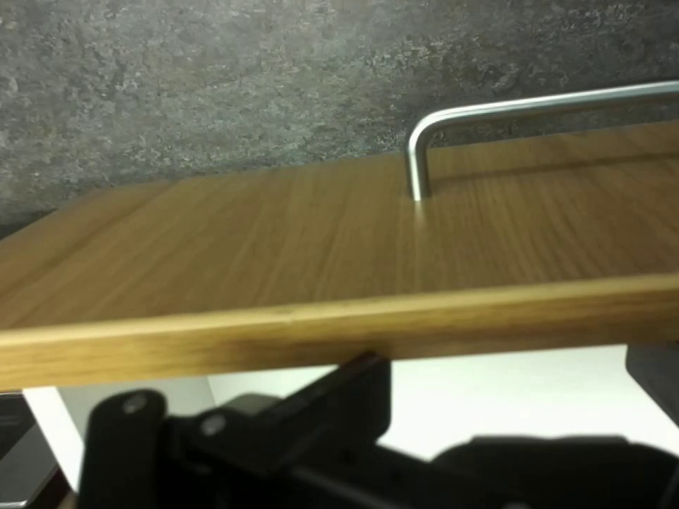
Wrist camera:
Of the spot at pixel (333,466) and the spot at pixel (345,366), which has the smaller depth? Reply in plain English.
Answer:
Looking at the spot at pixel (333,466) and the spot at pixel (345,366), the camera sits closer to the spot at pixel (333,466).
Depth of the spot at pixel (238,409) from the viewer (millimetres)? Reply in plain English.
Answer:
The distance between the lens and the spot at pixel (238,409) is 112 millimetres.
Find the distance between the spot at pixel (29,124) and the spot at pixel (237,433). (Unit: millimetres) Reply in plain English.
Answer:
The Euclidean distance from the spot at pixel (29,124) to the spot at pixel (237,433) measures 1110 millimetres.
